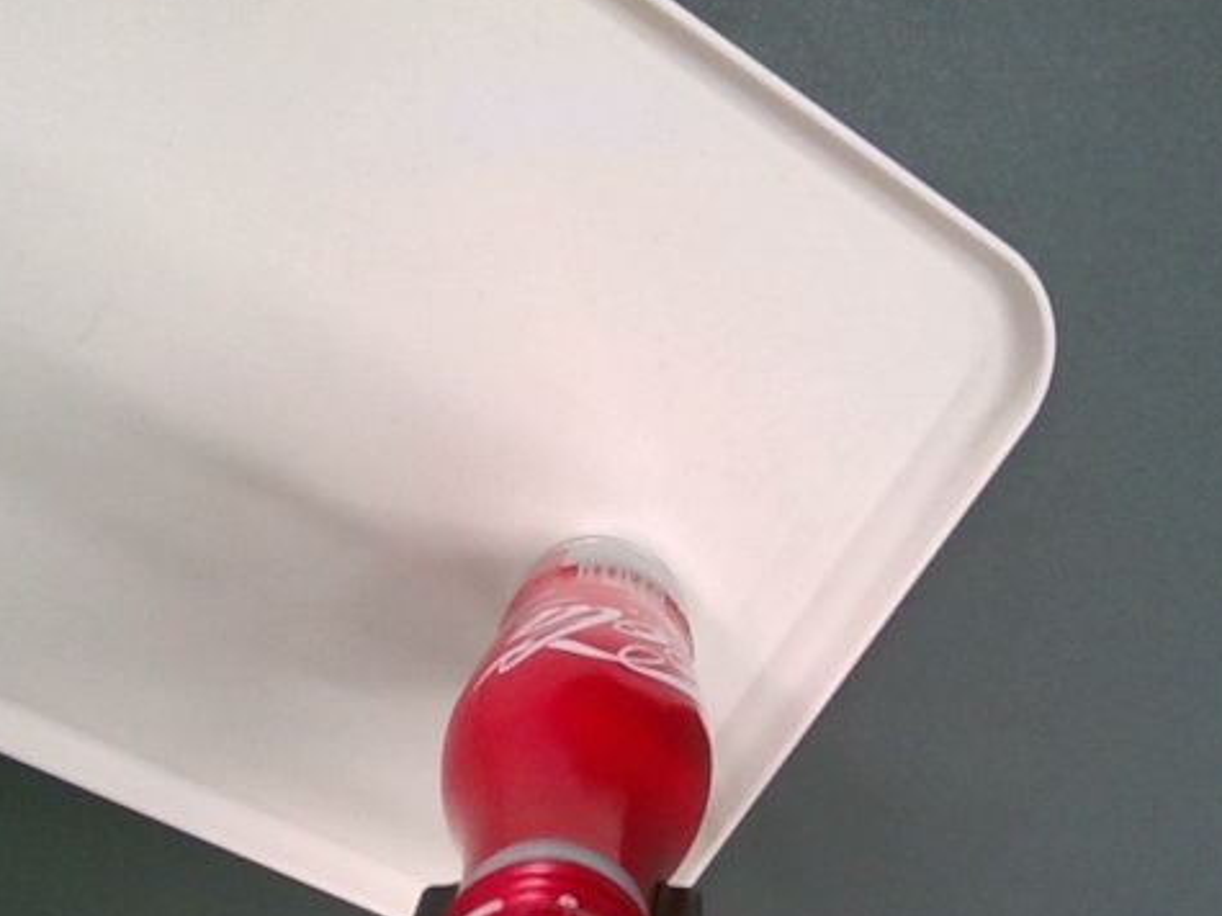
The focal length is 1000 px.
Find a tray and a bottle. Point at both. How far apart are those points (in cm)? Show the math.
Tray: at (382, 330), depth ~ 23.2 cm
Bottle: at (577, 752), depth ~ 16.0 cm
Offset in the image plane ~ 10.0 cm
Depth offset = 23.2 - 16.0 = 7.2 cm
Distance = sqrt(offset in the image plane**2 + depth offset**2) = sqrt(10.0**2 + 7.2**2) = 12.3 cm
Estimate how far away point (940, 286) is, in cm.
23.9
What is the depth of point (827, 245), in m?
0.232
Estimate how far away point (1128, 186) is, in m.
0.236
